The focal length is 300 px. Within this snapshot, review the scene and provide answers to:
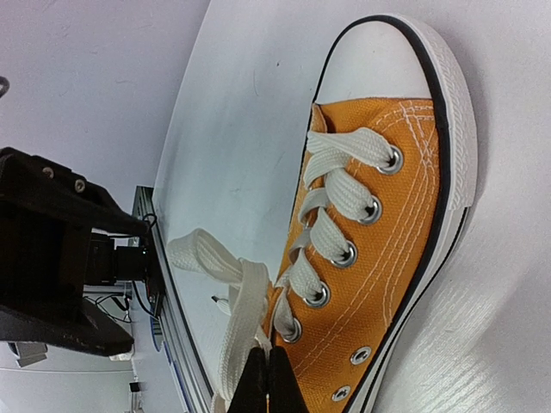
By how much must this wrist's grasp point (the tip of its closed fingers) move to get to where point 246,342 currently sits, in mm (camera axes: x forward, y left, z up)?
(4, 10, 3)

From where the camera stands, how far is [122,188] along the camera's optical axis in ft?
1.95

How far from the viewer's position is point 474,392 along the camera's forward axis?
0.280ft

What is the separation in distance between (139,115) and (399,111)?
0.55m

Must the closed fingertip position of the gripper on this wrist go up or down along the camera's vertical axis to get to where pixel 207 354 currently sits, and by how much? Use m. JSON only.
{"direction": "down", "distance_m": 0.119}

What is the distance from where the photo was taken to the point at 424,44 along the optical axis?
8.4cm

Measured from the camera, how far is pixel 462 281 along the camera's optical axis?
0.332 feet

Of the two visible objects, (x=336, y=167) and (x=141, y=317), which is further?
(x=141, y=317)

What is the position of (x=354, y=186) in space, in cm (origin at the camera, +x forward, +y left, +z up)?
(9.2, -2.7, 0.7)

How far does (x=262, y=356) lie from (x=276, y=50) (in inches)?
9.50

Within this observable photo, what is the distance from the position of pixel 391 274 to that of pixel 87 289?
802 millimetres

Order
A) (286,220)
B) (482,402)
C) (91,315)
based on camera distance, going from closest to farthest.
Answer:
(482,402), (91,315), (286,220)

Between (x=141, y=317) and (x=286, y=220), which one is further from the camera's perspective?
(x=141, y=317)

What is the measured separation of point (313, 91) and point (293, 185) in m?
0.07

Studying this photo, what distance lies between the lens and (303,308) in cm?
9.9

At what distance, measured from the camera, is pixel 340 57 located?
4.36 inches

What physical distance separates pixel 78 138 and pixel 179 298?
37.4cm

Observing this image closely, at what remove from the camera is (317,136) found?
114mm

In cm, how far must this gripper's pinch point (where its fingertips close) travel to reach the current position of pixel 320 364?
1.7

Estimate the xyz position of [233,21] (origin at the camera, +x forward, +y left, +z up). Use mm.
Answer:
(336, 47, 245)

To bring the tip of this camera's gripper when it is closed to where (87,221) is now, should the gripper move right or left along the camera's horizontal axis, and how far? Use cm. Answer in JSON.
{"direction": "left", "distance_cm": 7.1}

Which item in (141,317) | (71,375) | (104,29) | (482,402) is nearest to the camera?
(482,402)

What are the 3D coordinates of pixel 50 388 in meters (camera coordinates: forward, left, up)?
(1.188, 1.292, -1.070)

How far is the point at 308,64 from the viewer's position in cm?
19.9

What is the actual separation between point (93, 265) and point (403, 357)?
455 mm

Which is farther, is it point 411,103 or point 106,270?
point 106,270

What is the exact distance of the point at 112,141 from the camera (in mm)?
529
